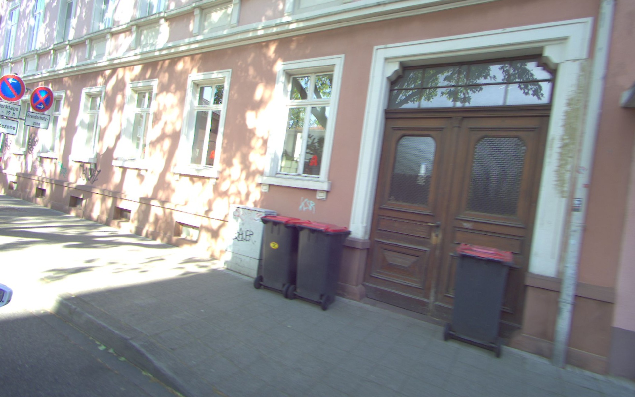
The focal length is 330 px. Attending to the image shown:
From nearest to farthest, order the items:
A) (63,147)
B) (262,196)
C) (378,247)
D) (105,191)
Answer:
(378,247) < (262,196) < (105,191) < (63,147)

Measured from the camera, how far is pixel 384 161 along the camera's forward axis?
496 cm

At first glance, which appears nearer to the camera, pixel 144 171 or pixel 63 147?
pixel 144 171

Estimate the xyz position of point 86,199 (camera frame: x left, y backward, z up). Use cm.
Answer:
(645, -907, 20)

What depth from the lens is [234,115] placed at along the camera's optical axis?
6386mm

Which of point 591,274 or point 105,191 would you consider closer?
point 591,274

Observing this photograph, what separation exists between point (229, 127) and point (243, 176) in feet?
3.54

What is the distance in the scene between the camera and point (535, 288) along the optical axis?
365 cm

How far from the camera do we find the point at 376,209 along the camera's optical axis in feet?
16.3

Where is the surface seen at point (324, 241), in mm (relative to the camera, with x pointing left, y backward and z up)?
(-70, -4179, -418)

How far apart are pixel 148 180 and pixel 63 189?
4.16 meters

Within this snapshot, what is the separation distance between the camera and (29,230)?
691 cm

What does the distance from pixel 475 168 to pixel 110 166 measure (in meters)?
8.76

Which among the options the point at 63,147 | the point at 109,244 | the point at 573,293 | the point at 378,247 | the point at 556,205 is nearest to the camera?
the point at 573,293

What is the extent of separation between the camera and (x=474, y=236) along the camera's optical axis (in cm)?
426

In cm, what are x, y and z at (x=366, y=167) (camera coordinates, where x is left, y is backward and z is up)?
(-71, -487, 58)

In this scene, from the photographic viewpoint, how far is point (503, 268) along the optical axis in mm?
3330

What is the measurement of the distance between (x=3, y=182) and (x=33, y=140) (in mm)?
2647

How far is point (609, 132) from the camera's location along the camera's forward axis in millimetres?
3458

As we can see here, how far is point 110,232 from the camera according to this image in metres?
7.80

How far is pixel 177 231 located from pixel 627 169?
730 cm

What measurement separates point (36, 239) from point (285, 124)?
5.16m

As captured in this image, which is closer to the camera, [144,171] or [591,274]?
[591,274]
